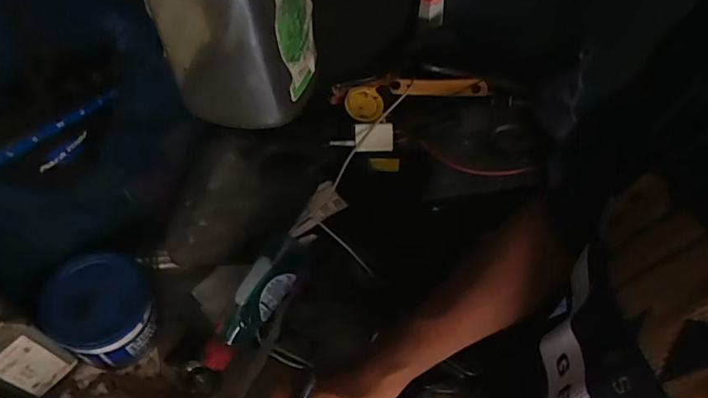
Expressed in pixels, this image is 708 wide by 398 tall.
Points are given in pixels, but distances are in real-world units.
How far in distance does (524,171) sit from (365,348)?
289 millimetres

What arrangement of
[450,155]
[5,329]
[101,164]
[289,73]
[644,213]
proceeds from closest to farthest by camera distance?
1. [289,73]
2. [644,213]
3. [5,329]
4. [101,164]
5. [450,155]

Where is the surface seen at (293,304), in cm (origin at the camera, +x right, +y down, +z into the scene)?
(-7.3, 12.9, 61.2)

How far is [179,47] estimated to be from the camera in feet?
0.739

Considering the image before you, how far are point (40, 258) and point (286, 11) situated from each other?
0.502 metres

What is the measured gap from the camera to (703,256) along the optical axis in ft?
0.733

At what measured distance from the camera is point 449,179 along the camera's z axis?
635 mm

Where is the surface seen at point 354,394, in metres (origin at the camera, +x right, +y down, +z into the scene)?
(0.000, 0.159, 0.405)

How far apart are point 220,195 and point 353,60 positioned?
0.314m

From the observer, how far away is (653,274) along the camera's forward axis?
0.246m

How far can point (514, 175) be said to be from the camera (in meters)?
0.624

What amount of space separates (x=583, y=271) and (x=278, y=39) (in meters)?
0.256

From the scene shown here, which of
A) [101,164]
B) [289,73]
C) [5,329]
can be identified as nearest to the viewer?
[289,73]

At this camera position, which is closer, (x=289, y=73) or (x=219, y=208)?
(x=289, y=73)

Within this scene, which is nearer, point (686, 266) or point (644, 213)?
point (686, 266)

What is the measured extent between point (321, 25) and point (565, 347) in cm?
44.5

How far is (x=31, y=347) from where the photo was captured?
0.498 metres

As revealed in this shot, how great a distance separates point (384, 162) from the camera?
2.141 feet

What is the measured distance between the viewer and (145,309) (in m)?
0.551

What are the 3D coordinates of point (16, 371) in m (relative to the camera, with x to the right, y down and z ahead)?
(-0.333, 0.170, 0.496)

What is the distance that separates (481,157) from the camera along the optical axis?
2.108 feet

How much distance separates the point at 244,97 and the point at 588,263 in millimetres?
244
